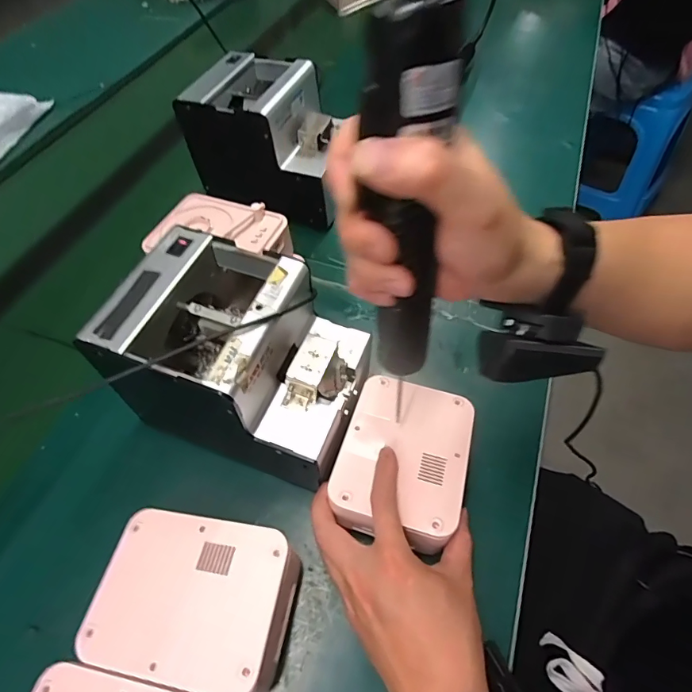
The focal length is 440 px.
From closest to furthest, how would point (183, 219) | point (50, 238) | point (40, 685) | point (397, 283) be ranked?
point (397, 283)
point (40, 685)
point (183, 219)
point (50, 238)

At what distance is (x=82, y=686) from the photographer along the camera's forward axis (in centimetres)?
27.5

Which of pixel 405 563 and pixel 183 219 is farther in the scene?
pixel 183 219

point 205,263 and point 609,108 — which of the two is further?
point 609,108

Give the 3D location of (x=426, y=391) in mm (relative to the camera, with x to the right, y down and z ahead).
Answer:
(72, 41, 394)

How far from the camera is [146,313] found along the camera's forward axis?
0.32m

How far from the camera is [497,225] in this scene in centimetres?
19.9

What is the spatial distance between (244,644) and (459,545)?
0.519 feet

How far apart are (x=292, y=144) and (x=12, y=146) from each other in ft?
1.75

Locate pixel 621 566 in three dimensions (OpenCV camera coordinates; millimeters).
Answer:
(264, 211, 425)

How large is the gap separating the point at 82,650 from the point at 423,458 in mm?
263

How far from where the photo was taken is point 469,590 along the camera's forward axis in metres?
0.29

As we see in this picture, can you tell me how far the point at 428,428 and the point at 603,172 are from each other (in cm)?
199.8

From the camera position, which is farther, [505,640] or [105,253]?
[105,253]

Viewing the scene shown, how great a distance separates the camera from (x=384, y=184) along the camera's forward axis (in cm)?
17.8

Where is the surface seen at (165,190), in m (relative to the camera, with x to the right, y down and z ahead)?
(-0.257, -0.222, 0.631)

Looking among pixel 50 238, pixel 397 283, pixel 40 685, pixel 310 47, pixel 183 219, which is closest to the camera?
pixel 397 283

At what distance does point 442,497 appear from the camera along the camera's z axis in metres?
0.33

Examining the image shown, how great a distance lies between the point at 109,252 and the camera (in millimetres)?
613

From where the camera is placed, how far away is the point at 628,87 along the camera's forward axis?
1.24m

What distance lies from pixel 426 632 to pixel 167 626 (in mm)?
166

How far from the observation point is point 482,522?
1.218 feet

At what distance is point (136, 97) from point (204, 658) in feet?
2.85
